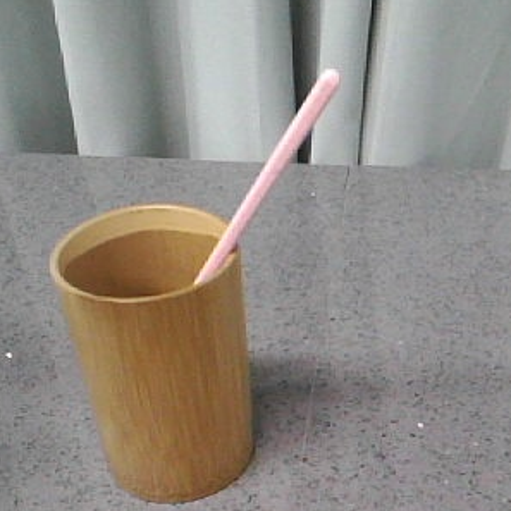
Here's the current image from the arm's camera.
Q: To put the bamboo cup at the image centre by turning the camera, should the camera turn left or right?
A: Left.
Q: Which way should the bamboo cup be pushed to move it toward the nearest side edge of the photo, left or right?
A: Left.
